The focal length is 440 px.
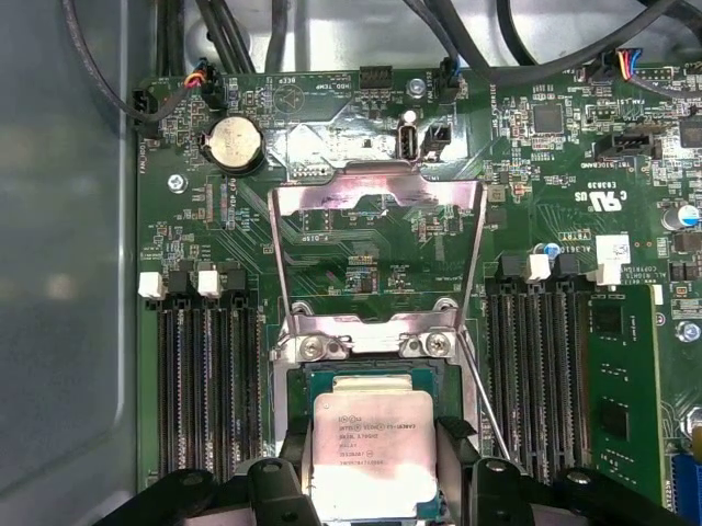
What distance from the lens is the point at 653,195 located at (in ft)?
0.55

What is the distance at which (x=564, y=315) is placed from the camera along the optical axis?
0.530 ft

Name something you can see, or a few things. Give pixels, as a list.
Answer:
- cpu cover (329, 196)

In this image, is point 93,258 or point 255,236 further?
point 255,236

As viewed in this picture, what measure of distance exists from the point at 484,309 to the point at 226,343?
0.10 m

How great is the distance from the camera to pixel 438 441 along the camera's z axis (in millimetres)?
152

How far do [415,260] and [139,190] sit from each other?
0.11 meters

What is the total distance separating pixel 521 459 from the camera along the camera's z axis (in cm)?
16.0

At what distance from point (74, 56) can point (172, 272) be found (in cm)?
7.5

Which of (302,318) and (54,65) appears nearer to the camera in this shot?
(54,65)

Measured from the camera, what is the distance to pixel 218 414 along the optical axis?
0.530ft

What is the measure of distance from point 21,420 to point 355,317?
0.341 ft

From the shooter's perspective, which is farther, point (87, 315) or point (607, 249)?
point (607, 249)

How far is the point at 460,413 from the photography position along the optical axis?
16.4 centimetres

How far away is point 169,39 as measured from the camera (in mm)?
188

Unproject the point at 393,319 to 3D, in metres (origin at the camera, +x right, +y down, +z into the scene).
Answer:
(0.017, 0.019, 0.163)

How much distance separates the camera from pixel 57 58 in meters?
0.13

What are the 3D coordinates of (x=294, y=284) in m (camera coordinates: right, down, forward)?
(-0.021, 0.006, 0.167)
